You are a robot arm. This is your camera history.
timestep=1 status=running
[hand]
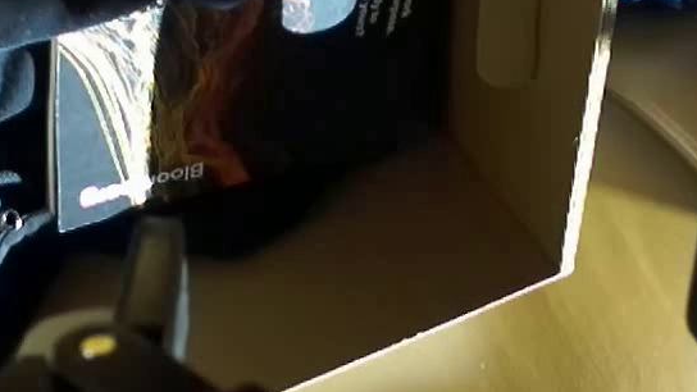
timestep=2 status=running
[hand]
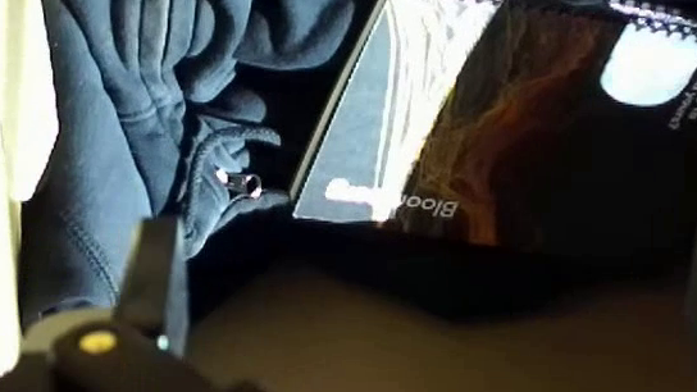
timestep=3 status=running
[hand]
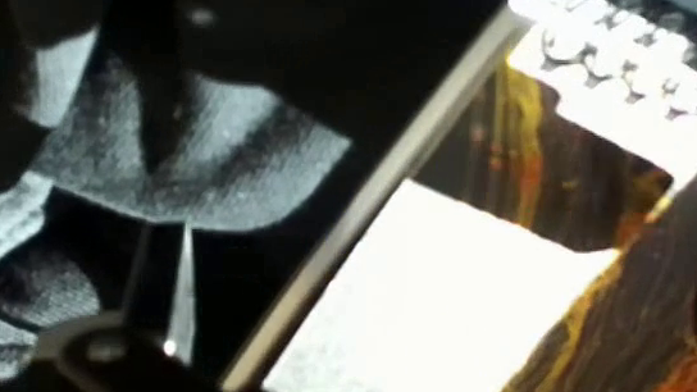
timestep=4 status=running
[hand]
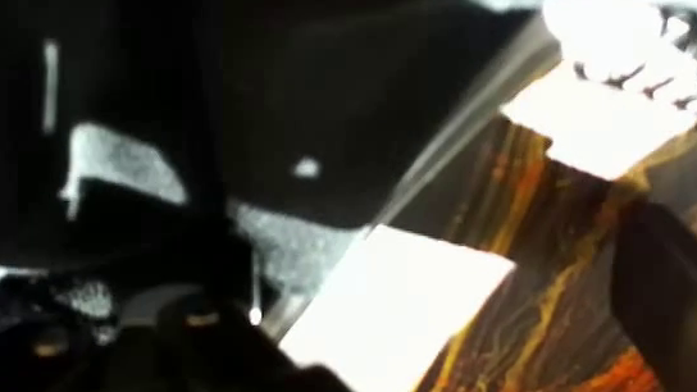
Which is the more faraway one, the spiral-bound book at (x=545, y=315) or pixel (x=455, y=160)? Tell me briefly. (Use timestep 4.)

Farther: the spiral-bound book at (x=545, y=315)

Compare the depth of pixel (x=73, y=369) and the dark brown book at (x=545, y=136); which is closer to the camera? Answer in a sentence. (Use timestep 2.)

The closer one is pixel (x=73, y=369).

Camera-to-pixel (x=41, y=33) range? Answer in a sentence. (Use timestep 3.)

Pixel (x=41, y=33) sits about 148 mm away.

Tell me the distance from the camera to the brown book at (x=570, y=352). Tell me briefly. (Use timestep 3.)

About 208 mm.

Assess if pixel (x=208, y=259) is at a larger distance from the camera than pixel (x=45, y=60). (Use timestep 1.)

Yep

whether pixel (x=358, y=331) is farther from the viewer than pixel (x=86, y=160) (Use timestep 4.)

Yep

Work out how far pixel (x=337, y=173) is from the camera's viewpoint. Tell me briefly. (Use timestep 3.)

Roughly 168 mm.

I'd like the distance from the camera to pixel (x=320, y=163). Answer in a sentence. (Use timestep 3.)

Its depth is about 166 mm.

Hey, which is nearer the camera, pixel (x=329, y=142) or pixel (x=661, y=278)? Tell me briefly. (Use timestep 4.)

Looks like pixel (x=329, y=142).

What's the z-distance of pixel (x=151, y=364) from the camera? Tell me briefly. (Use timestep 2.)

Looks like 111 mm.

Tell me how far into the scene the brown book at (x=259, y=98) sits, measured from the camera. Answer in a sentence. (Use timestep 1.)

I'd say 533 mm.

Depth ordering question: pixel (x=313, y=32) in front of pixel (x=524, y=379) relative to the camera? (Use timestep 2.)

Yep

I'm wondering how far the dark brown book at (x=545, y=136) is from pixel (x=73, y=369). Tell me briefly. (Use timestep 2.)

Around 416 mm.

